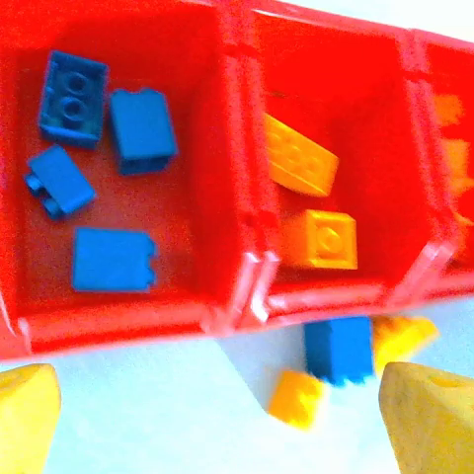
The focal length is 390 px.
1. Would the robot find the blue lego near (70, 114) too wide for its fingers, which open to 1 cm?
yes
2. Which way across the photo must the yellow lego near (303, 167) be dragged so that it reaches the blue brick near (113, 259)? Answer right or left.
left
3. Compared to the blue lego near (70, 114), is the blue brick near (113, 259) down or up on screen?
down
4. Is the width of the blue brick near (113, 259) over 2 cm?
yes
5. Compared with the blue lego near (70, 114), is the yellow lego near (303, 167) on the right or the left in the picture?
right
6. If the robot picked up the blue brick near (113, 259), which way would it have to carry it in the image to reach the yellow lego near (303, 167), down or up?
up
